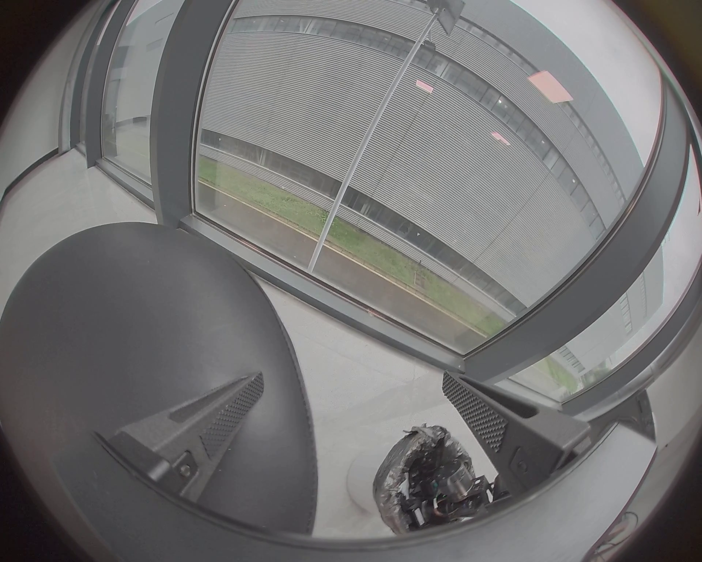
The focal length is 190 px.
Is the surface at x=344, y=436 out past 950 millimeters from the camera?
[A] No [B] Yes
[A]
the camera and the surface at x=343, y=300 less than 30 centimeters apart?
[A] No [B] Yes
[A]
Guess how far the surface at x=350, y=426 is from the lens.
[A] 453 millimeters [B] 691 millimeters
[A]
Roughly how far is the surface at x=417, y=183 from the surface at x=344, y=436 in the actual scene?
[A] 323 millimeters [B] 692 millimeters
[B]
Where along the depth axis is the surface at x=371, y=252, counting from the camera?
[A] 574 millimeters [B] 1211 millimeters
[A]
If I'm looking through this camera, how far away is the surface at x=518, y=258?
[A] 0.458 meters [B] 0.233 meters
[A]
